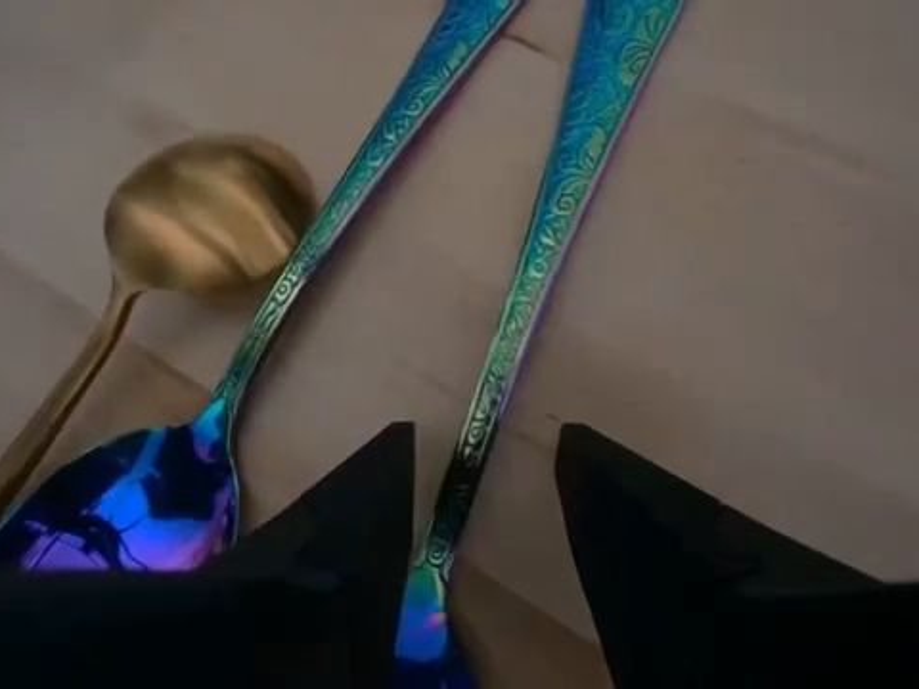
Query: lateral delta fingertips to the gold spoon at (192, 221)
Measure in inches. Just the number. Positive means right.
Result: -2.2
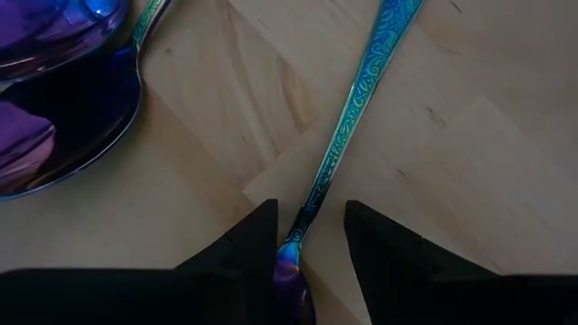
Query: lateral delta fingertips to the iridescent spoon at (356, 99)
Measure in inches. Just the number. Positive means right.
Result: 0.4
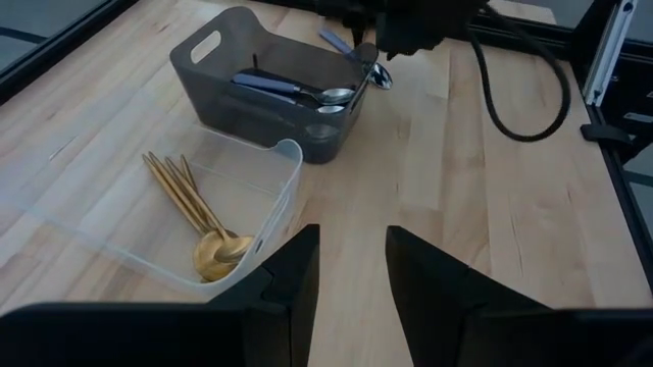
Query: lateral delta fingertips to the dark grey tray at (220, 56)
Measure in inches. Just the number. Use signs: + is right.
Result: -5.7
